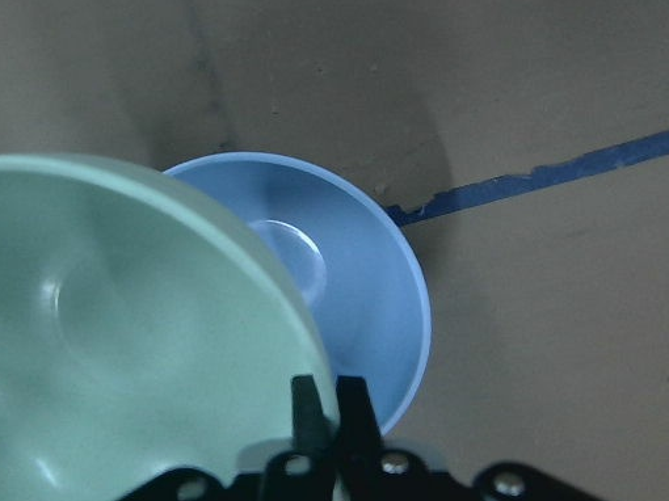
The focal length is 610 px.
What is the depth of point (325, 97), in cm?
26.2
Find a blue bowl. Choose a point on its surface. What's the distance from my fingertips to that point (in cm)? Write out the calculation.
Where the fingertips would meet: pixel (328, 415), depth ≈ 16.0 cm
Blue bowl: pixel (352, 264), depth ≈ 26.5 cm
Ahead = object depth − fingertip depth = 26.5 − 16.0 = 10.5 cm
Right of the fingertips ≈ 1.8 cm
Down from the fingertips ≈ -2.8 cm
Straight-line distance = √(ahead² + right² + down²) = √(10.5² + 1.8² + (-2.8)²) = 11.0 cm
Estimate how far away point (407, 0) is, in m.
0.249
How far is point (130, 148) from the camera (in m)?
0.277
